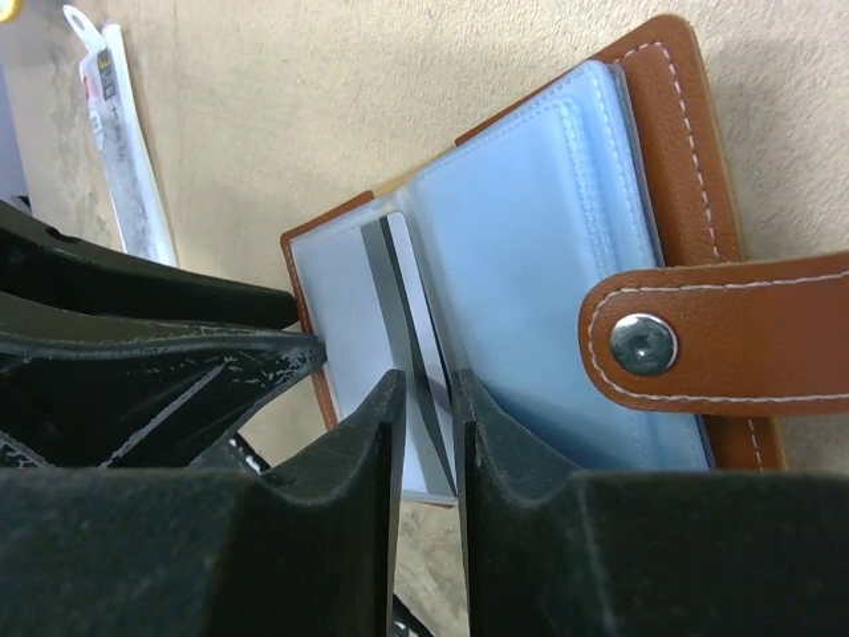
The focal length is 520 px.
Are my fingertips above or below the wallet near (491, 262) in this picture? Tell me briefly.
In the picture, the fingertips are below the wallet near (491, 262).
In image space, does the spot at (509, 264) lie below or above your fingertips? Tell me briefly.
In the 2D image, the spot at (509, 264) is above the fingertips.
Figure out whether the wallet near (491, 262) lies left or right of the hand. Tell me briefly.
To bring the tool in line with the wallet near (491, 262), nudge it right.
